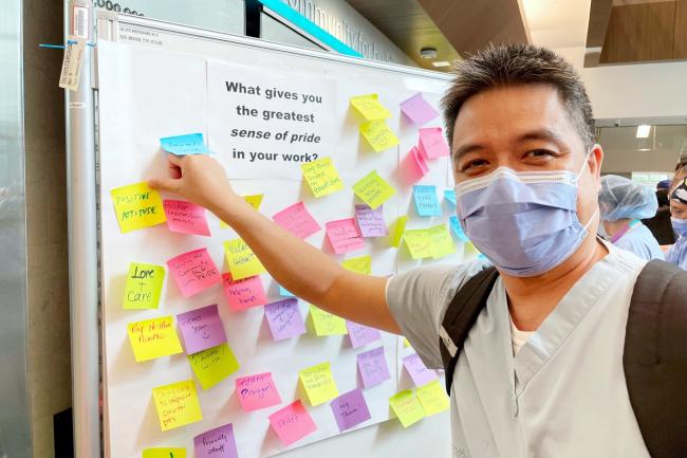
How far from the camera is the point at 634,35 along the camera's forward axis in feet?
11.8

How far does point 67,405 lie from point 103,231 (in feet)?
1.61

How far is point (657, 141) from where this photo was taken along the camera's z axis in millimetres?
5340

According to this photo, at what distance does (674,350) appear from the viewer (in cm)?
63

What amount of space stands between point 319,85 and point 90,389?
78 centimetres

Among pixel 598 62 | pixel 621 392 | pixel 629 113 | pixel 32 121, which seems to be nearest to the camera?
pixel 621 392

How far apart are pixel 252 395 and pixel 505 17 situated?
2.82 meters

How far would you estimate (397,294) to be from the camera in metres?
1.04

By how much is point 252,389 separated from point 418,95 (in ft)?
2.75

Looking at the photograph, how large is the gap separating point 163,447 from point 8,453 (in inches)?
12.5

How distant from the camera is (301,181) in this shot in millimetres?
1123

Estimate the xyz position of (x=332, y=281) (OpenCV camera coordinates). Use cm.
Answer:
(-2, 11, 107)

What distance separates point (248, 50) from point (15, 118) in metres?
0.48

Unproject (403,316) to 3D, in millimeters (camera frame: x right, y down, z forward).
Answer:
(125, 183, 1035)

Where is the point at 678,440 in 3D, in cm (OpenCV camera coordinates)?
(41, 26, 60)

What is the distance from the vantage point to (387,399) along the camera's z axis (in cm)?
129

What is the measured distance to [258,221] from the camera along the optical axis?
0.99 metres

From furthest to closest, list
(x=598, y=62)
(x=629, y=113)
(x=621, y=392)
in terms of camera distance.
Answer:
(x=629, y=113) → (x=598, y=62) → (x=621, y=392)

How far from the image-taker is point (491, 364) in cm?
83

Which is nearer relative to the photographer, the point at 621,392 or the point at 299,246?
the point at 621,392

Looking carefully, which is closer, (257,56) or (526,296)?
(526,296)

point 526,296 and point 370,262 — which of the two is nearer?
point 526,296

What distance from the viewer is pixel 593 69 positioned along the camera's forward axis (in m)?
5.17
